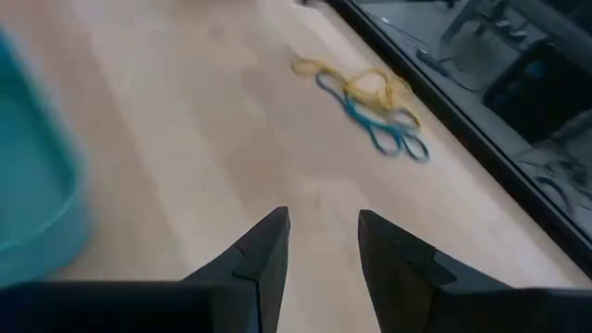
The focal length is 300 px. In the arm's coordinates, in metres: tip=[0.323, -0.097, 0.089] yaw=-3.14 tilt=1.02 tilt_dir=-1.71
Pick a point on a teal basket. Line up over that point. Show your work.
Teal basket: at (46, 226)
Spot straight below the gripper: (276, 292)
Offset right in the image ≈ -0.104 m
Offset up in the image ≈ 0.001 m
Image right, in the arm's axes = (cos(yaw), sin(yaw)) = (cos(-3.14), sin(-3.14)) = (-1.000, -0.002)
Image up, in the arm's axes = (-sin(yaw), cos(yaw)) = (0.002, -1.000)
Move = offset right × image right + offset up × image up = -0.104 × (-1.000, -0.002) + 0.001 × (0.002, -1.000) = (0.104, -0.001) m
Goal = tip + move = (0.323, -0.097) + (0.104, -0.001) = (0.427, -0.098) m
Length of the move = √(0.104² + (-0.001)²) = 0.104 m
Lined up already (within 0.02 m)? 0.104 ≥ 0.02, so no
